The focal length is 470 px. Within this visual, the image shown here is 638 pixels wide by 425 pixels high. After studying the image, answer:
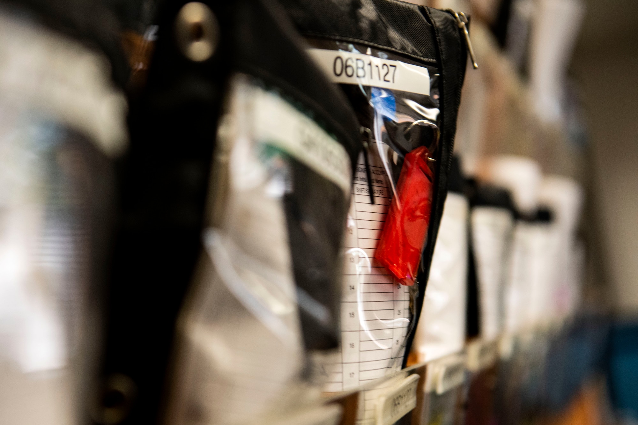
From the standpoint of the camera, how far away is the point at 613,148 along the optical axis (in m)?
2.29

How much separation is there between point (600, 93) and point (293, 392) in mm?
2583

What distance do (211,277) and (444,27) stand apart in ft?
1.03

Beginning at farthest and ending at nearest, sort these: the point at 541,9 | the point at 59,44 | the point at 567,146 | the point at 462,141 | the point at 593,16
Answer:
the point at 593,16 > the point at 567,146 > the point at 541,9 > the point at 462,141 > the point at 59,44

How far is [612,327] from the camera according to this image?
1848mm

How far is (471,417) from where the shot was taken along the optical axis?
66 centimetres

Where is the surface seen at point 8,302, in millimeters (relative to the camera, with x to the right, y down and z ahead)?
(-140, 40, 212)

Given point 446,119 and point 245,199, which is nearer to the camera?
point 245,199

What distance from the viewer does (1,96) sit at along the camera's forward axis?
0.21m

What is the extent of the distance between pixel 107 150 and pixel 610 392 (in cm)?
204

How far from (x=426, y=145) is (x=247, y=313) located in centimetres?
23

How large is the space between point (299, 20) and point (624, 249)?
2.43m

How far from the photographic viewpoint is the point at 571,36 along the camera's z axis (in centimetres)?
138

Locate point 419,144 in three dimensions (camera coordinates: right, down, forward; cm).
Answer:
(8, -6, 39)

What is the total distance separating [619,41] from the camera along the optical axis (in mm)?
2230

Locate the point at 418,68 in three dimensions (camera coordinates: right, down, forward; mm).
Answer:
(82, -119, 387)

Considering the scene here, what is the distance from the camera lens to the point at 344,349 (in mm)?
353

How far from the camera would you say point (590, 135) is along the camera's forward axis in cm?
227

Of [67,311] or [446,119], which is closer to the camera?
[67,311]

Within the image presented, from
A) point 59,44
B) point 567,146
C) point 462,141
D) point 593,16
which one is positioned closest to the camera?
point 59,44

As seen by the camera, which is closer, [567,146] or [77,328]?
[77,328]

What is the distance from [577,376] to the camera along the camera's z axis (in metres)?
1.43

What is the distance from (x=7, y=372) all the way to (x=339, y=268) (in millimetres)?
189
